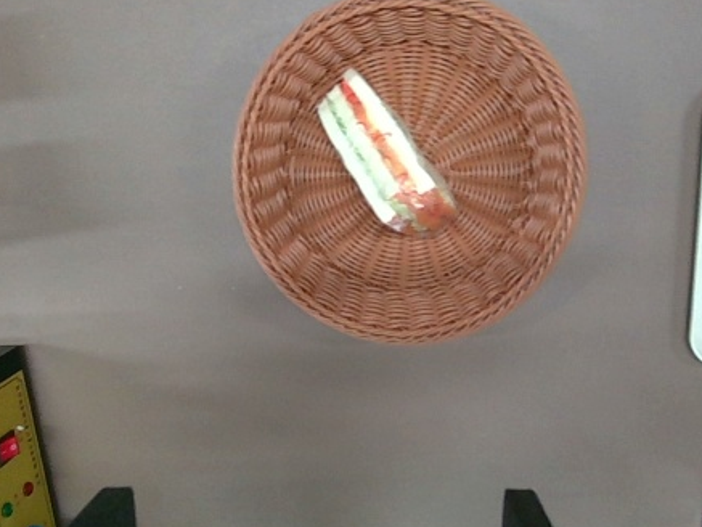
Query: Lateral offset, tool tip to the sandwich near (386, 155), in centimetres?
Result: Something like 2.6 cm right.
Query: How far does the camera sit from the sandwich near (386, 155), in centimetres?
Result: The depth is 46.5 cm.
Query: Check: the basket near (505, 267) lies to the left of the end effector?
Result: nope
Query: How far does the arm still need to advance before the fingertips are even with the basket near (505, 267), in centimetres?
Result: 40.4 cm in the pointing direction.
